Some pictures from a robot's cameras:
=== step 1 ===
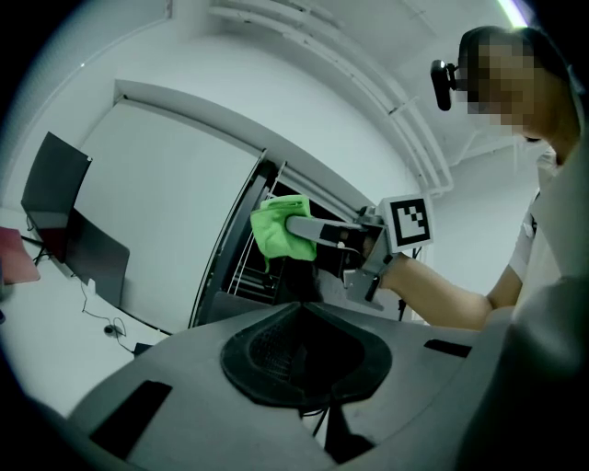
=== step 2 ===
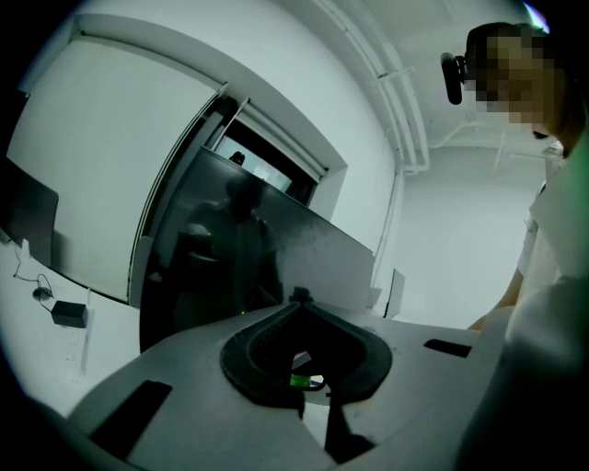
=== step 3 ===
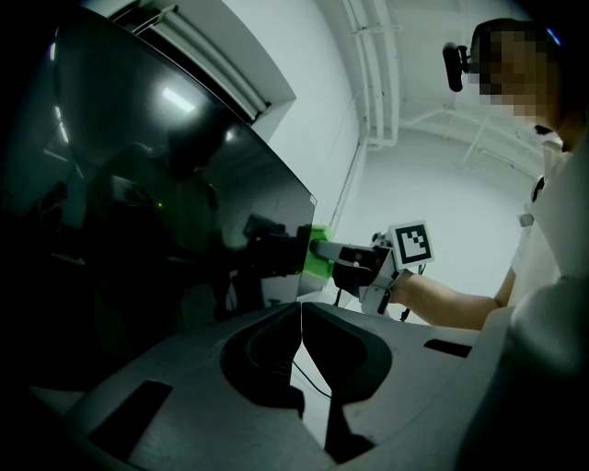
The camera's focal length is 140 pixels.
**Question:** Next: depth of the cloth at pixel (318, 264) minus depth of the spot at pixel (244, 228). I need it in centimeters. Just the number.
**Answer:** 11.0

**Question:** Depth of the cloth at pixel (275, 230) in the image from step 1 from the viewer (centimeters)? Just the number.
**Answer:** 19.0

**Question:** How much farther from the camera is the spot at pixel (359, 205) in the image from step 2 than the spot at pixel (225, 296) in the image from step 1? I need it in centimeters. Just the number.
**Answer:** 61.0

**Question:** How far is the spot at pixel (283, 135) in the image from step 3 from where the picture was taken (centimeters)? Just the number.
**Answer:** 54.9

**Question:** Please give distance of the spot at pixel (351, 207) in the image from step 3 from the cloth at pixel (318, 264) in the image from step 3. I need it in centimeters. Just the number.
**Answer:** 149.6

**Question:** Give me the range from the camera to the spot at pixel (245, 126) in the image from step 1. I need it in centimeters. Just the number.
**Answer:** 61.9

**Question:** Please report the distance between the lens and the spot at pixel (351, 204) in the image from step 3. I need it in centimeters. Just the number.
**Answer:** 155.6

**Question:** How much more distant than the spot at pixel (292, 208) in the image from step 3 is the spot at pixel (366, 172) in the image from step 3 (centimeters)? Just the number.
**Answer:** 148.1

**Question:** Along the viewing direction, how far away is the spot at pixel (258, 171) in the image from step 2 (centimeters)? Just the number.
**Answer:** 84.3

